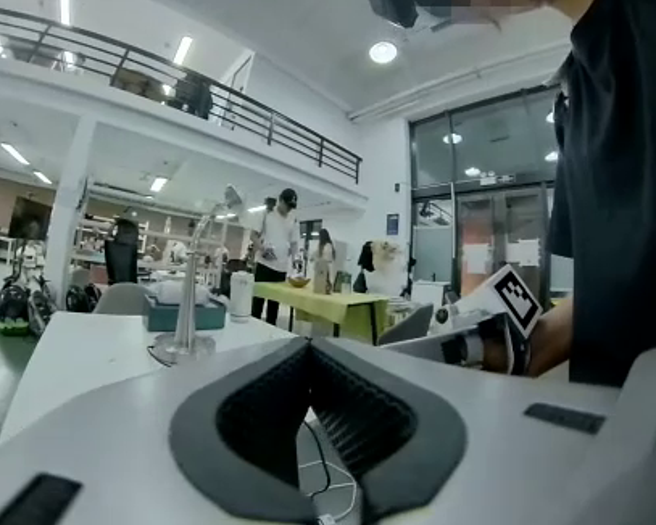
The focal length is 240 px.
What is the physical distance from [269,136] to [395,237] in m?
3.098

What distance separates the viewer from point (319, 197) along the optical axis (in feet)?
15.591

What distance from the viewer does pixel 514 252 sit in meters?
3.599

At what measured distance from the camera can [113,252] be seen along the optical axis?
138.7 cm

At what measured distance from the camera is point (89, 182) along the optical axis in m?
1.906

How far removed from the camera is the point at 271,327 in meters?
0.858

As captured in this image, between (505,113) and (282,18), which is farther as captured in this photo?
(505,113)

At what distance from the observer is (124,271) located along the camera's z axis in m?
1.361

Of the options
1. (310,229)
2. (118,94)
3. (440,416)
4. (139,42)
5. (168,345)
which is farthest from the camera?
(310,229)

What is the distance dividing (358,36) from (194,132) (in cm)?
370.1

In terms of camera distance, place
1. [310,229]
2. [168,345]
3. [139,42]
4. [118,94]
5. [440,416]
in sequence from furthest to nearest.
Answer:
1. [310,229]
2. [139,42]
3. [118,94]
4. [168,345]
5. [440,416]

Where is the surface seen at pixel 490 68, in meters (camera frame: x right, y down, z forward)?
(3.076, -3.364, 3.149)

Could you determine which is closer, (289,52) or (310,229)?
(289,52)

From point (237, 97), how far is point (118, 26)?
11.465 feet

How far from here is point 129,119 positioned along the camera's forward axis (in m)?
2.021

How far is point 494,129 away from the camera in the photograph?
376.5 centimetres

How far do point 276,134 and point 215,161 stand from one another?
4.387 ft

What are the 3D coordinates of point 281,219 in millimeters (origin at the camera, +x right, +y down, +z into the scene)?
(-508, -460, 2585)

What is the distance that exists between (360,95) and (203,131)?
4202mm

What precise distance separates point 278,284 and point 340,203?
322.2 centimetres

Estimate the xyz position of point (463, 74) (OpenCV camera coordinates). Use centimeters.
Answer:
(263.0, -337.2, 343.6)

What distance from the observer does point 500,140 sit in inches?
145.85
